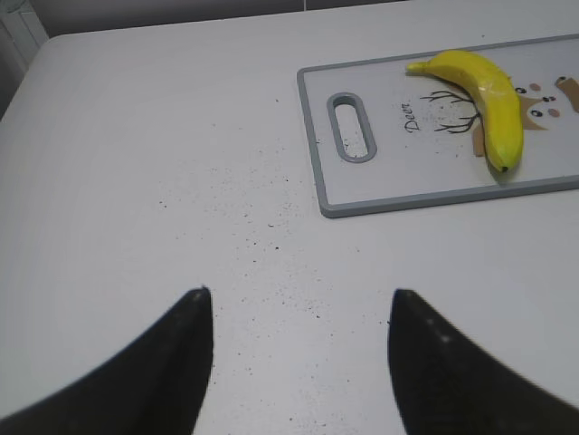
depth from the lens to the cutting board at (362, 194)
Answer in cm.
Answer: About 42.0cm
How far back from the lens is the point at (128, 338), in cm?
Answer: About 35.8cm
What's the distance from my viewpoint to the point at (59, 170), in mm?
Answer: About 480mm
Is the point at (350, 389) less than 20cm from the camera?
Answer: No
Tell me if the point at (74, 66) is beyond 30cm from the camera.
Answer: Yes
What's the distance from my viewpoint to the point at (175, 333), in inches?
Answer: About 3.6in
